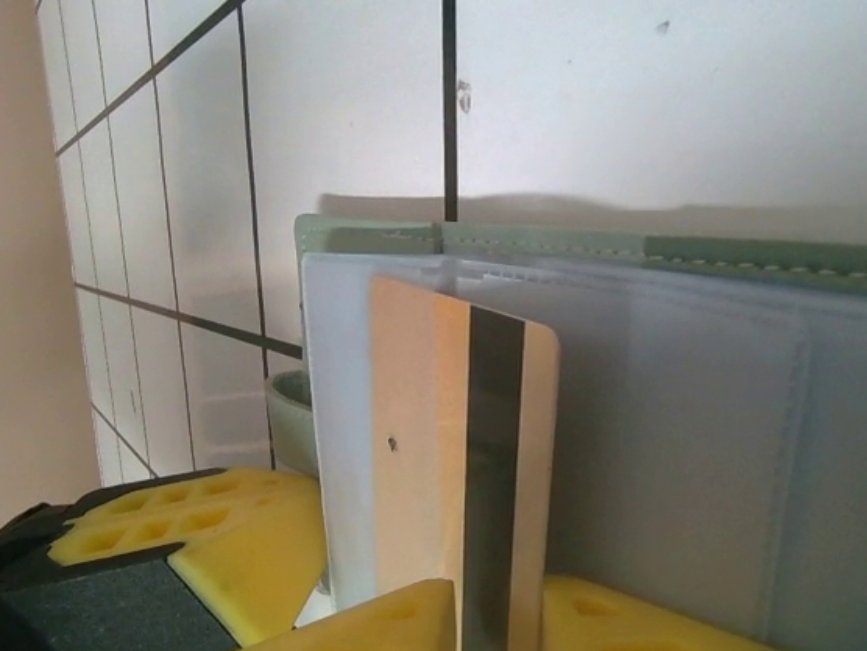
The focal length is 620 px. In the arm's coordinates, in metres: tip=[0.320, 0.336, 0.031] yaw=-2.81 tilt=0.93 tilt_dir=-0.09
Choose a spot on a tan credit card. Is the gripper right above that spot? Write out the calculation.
Tan credit card: at (437, 437)
Going straight down, the gripper lands at: (496, 608)
Offset right in the image: about -0.011 m
Offset up in the image: about 0.025 m
Image right, in the arm's axes = (cos(yaw), sin(yaw)) = (cos(-2.81), sin(-2.81)) = (-0.946, -0.326)
Image up, in the arm's axes = (-sin(yaw), cos(yaw)) = (0.326, -0.946)
Move = offset right * image right + offset up * image up = -0.011 * (-0.946, -0.326) + 0.025 * (0.326, -0.946) = (0.019, -0.020) m
Target = tip + move = (0.320, 0.336) + (0.019, -0.020) = (0.339, 0.316) m
Length of the move = sqrt(0.019^2 + (-0.020)^2) = 0.028 m
Lined up (within 0.02 m)? 0.028 >= 0.02, so no
